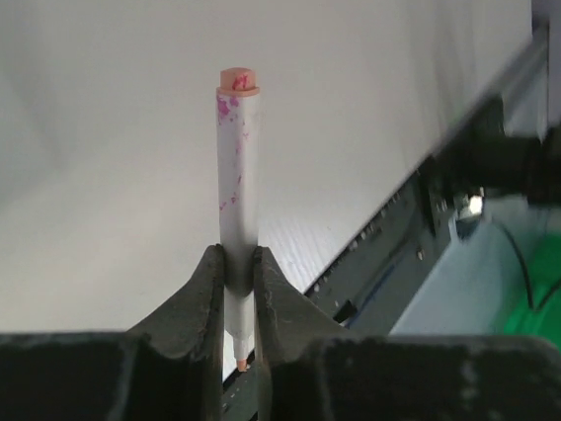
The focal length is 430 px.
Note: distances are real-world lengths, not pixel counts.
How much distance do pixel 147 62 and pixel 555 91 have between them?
2.301 ft

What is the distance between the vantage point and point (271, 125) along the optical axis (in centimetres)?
26.6

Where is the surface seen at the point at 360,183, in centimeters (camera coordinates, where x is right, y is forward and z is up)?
(6.3, 35.0, 2.2)

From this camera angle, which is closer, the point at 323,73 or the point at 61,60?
the point at 61,60

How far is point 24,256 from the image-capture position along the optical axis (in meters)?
0.171

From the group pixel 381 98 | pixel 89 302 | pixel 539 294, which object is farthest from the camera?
pixel 539 294

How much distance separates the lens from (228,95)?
0.116 meters

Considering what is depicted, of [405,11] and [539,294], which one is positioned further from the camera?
[539,294]

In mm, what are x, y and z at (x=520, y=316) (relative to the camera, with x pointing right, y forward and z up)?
(398, 742, -177)

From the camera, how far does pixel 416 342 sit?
0.116 ft

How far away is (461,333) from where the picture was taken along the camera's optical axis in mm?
586

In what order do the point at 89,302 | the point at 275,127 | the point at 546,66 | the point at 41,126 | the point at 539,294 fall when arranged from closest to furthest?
the point at 41,126
the point at 89,302
the point at 275,127
the point at 546,66
the point at 539,294

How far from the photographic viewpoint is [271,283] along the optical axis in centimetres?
10.5

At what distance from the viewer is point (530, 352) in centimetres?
3.6

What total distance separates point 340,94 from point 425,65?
13.3 cm

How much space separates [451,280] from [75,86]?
47.9 centimetres

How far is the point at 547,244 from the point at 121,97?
834 mm

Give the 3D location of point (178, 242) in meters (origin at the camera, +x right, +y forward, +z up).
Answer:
(-0.056, 0.228, -0.018)

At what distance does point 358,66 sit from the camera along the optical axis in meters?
0.322

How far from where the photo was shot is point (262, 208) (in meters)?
0.272

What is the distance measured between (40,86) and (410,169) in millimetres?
330

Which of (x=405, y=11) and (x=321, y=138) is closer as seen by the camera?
(x=321, y=138)

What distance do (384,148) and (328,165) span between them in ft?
0.260
